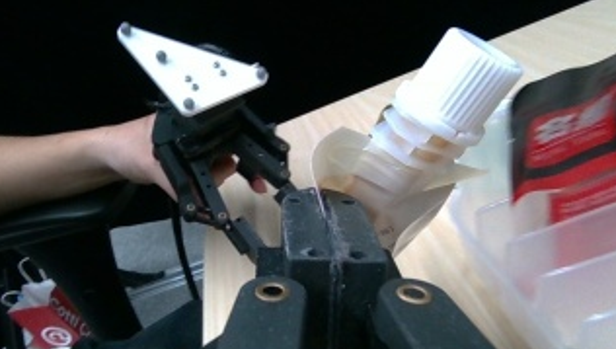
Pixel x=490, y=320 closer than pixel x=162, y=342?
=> yes
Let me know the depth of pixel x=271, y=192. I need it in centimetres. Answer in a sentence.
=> The distance from the camera to pixel x=271, y=192 is 43.0 cm.
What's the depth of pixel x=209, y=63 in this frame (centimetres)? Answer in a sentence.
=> The camera's distance to pixel x=209, y=63 comes out to 27.4 cm.
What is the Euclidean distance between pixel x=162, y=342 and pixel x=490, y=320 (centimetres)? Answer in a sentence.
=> Measured in 3D, the distance from pixel x=162, y=342 to pixel x=490, y=320 is 26.6 cm.
